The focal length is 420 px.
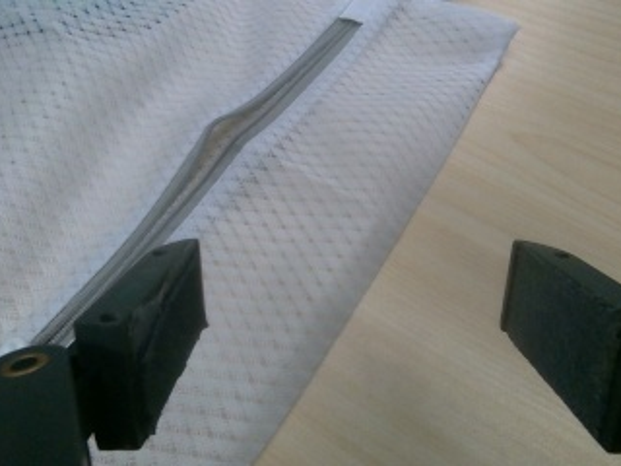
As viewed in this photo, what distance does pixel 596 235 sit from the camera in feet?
0.567

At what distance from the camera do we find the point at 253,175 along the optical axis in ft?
0.606

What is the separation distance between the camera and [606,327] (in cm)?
7.0

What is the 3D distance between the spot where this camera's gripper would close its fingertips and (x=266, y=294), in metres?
0.058

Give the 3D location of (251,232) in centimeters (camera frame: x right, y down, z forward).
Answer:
(-2.4, 0.0, 17.4)

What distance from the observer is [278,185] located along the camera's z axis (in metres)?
0.183

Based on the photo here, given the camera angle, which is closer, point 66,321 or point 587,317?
point 587,317

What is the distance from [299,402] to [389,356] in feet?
0.117

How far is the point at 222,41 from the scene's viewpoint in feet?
0.748

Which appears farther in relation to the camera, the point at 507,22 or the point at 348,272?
the point at 507,22

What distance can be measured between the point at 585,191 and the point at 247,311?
15.4 cm

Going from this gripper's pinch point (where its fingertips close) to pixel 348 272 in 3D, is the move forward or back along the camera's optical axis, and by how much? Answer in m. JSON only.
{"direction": "forward", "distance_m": 0.052}

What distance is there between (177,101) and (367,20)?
11.3 cm

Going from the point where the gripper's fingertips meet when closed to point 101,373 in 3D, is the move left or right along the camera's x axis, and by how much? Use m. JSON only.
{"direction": "left", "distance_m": 0.041}

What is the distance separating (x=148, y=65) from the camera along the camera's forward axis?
8.63 inches

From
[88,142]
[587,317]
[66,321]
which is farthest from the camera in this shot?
[88,142]

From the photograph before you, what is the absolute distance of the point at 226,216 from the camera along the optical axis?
177 millimetres

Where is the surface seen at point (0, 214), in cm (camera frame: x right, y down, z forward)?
(-13.5, -0.8, 18.3)

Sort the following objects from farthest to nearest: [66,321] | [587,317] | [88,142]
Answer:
[88,142], [66,321], [587,317]

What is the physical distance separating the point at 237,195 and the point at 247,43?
0.098 metres

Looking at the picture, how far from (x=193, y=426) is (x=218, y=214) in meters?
0.081

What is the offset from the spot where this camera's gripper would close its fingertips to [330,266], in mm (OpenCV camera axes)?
(-2, 7, 54)

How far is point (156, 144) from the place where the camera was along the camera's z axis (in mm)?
197

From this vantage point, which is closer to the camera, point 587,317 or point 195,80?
point 587,317

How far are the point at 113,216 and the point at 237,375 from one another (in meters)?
0.088

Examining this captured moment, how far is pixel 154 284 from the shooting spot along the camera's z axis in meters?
0.075

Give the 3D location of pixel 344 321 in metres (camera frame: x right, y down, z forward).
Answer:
(0.013, 0.033, 0.157)
